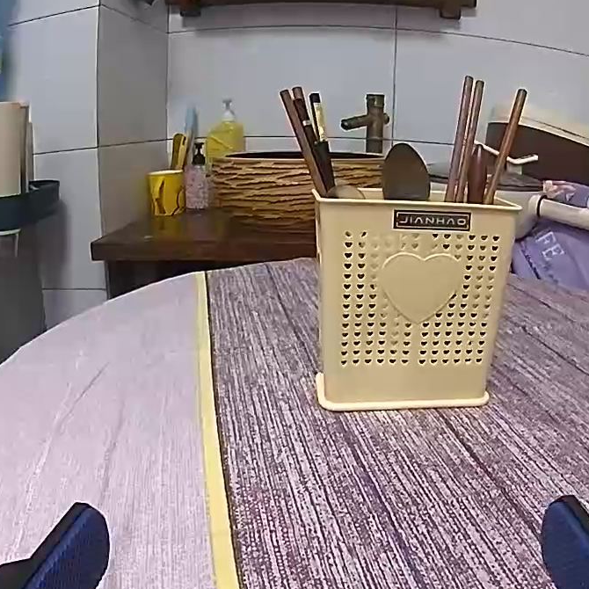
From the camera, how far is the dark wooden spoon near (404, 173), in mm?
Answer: 386mm
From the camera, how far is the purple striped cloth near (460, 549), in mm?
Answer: 261mm
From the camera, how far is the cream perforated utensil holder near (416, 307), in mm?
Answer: 369mm
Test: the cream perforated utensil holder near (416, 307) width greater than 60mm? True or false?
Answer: True
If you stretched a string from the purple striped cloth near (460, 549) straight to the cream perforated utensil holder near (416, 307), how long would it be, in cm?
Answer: 17.1cm
